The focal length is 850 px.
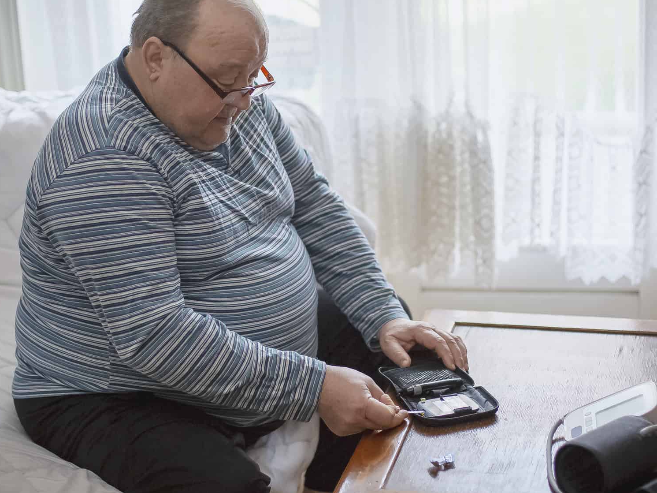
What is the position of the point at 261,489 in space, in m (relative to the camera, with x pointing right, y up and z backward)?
(-0.08, -0.31, -1.11)

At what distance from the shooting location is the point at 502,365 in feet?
4.12

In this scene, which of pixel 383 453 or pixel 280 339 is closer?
pixel 383 453

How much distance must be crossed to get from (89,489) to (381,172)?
42.9 inches

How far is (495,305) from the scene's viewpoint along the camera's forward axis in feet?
7.19

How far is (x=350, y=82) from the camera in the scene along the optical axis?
1962 millimetres

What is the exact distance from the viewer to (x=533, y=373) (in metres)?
1.22

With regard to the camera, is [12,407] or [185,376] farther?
[12,407]

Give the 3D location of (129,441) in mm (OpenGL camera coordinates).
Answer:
(-260, -256, -1152)

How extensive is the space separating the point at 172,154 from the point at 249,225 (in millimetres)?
172

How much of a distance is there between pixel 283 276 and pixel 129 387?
27 cm

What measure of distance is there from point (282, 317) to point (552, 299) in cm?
109

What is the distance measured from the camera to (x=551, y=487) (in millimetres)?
927

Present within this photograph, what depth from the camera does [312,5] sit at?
2.01 metres

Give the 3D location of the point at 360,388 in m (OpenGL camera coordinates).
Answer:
(0.04, -0.18, -1.11)

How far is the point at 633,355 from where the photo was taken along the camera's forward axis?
126 cm

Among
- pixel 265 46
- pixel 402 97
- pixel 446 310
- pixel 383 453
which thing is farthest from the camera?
pixel 402 97

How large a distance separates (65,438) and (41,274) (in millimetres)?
227

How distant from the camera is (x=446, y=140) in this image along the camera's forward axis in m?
1.94

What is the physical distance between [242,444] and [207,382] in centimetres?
15

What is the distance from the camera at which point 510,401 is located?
1.14 m

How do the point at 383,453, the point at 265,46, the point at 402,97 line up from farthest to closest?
1. the point at 402,97
2. the point at 265,46
3. the point at 383,453

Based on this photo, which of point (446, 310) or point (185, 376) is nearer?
point (185, 376)
